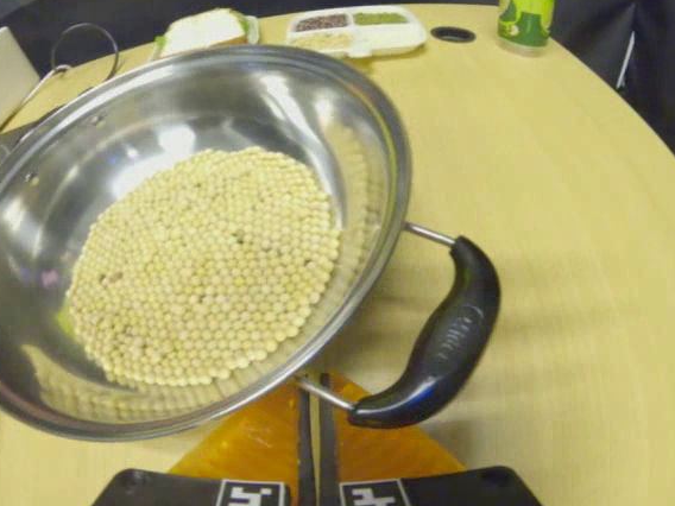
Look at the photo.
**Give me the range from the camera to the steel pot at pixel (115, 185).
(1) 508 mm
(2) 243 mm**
2

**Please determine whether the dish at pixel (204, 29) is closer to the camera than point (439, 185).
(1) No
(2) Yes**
1

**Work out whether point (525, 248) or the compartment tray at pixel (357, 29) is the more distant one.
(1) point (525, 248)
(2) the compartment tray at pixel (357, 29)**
2

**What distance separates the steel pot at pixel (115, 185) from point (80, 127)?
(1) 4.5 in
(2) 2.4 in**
2

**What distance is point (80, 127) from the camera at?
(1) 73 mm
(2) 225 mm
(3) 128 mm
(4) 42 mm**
2

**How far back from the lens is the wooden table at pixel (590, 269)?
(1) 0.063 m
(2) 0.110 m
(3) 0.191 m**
3

